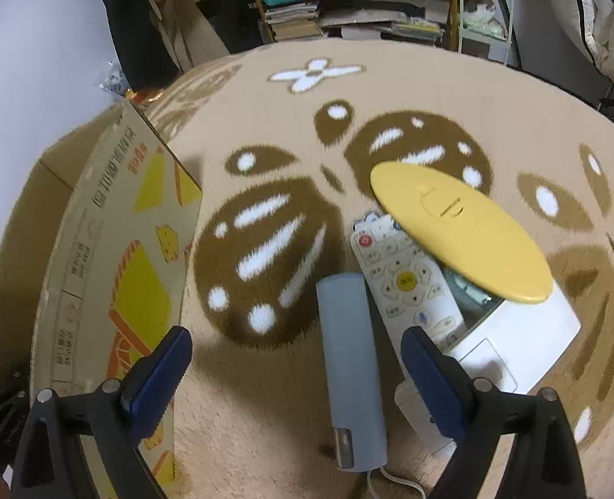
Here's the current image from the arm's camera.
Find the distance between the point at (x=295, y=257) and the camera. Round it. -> 7in
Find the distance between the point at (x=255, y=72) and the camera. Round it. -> 12in
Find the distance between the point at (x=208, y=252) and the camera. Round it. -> 8in
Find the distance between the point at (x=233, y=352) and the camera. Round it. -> 6in
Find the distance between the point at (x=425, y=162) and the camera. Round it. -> 7in
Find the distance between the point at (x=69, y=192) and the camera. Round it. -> 7in
